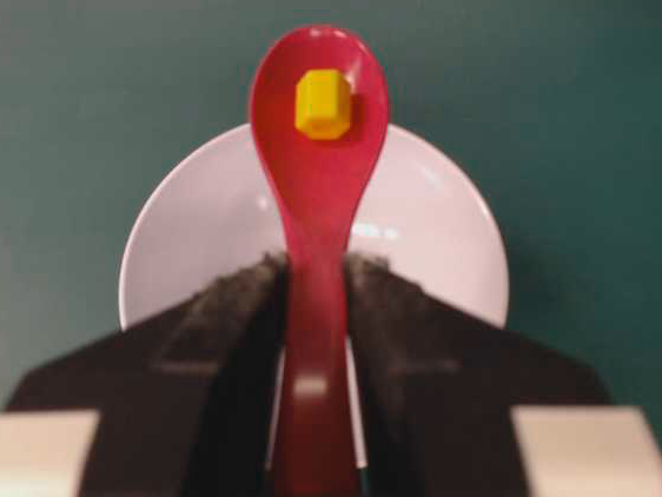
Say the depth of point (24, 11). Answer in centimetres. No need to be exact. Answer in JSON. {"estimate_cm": 45}
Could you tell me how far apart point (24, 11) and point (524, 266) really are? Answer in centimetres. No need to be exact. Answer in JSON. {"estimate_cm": 32}
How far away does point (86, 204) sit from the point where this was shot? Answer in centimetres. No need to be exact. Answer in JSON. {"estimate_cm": 39}
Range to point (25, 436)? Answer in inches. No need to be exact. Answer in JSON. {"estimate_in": 3}
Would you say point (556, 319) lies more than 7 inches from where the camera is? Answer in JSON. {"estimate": true}
